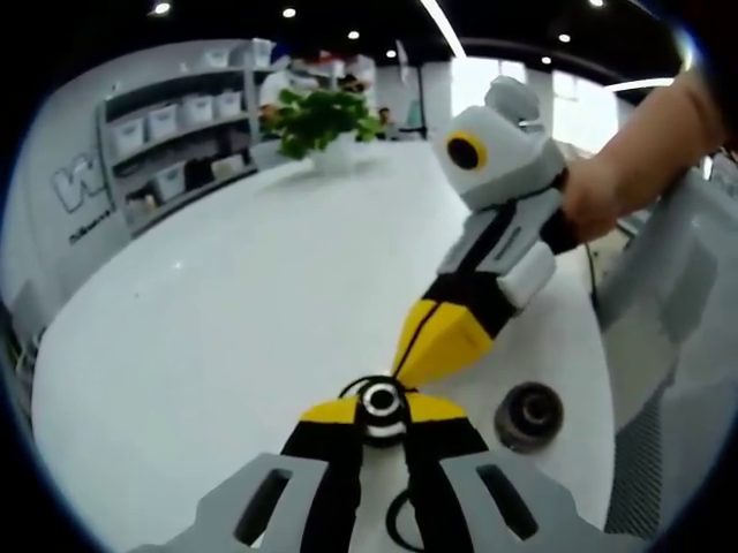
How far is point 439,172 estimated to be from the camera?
61.6cm

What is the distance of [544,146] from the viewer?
98mm

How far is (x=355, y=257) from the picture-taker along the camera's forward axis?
0.921ft

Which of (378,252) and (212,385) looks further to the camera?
(378,252)

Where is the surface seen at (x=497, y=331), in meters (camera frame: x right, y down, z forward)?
(0.057, 0.023, 0.106)

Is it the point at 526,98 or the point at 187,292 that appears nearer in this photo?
the point at 526,98

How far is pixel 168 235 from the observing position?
0.497 m

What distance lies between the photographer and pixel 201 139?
1.618 m

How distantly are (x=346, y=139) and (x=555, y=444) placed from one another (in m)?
0.791

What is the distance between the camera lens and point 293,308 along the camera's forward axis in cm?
21.9

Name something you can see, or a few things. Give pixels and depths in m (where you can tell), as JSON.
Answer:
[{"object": "fitted black rubber ring", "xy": [371, 381]}, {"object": "small silver metal wheel", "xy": [381, 403], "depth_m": 0.121}]

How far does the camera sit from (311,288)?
241mm

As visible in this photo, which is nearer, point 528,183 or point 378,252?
point 528,183

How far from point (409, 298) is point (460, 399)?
4.04 inches

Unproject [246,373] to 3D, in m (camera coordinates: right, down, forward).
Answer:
(-0.101, 0.070, 0.161)

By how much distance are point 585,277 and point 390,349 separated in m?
0.249

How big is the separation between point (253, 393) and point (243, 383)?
14 millimetres

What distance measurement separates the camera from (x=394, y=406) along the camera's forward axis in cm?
11.7
